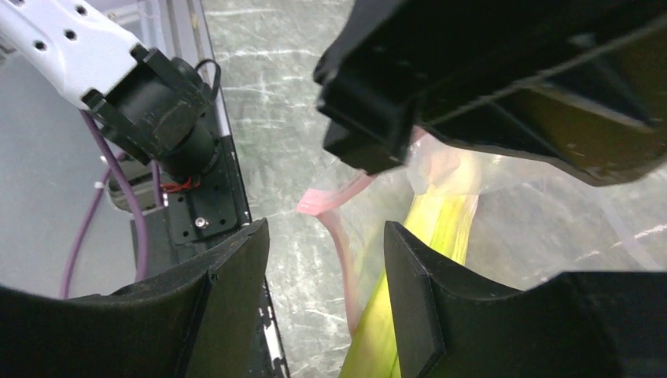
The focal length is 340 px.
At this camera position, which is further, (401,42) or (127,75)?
(127,75)

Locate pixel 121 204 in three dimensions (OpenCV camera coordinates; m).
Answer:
(-0.242, 0.019, 0.375)

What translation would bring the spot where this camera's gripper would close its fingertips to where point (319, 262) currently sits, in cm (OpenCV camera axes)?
(-1.4, 5.7, 19.3)

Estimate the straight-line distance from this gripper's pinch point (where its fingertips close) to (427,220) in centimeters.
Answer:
11.6

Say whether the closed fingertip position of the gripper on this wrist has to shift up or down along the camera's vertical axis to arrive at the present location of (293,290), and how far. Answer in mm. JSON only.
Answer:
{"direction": "down", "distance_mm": 83}

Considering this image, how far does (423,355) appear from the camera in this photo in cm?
7.8

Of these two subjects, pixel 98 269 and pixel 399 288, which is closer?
pixel 399 288

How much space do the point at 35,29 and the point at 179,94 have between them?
0.293 ft

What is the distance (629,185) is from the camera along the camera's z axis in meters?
0.349

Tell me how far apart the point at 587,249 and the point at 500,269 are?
89mm

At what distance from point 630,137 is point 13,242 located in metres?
0.520

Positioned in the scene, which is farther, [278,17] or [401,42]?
[278,17]

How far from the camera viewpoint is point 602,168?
9.4 cm

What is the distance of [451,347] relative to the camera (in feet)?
0.203

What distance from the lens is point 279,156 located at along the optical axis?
1.283 feet

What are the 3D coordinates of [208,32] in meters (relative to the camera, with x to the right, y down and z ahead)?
(-0.184, -0.216, 0.474)

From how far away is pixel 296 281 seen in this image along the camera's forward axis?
33.7 cm

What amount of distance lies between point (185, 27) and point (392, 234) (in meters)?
0.491

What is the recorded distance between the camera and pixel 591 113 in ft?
0.247

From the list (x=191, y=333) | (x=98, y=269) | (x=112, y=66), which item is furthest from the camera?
(x=98, y=269)

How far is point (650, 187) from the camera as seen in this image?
1.139 ft

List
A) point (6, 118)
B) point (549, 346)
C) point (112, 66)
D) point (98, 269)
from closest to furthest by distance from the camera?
1. point (549, 346)
2. point (112, 66)
3. point (98, 269)
4. point (6, 118)

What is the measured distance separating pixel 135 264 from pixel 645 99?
0.404 meters

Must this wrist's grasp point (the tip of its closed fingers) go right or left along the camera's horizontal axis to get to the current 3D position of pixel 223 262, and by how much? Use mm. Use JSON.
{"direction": "left", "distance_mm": 26}

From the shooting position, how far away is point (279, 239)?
354 millimetres

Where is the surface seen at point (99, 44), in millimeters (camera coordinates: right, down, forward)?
(-166, -98, 233)

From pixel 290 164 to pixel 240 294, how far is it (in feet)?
0.947
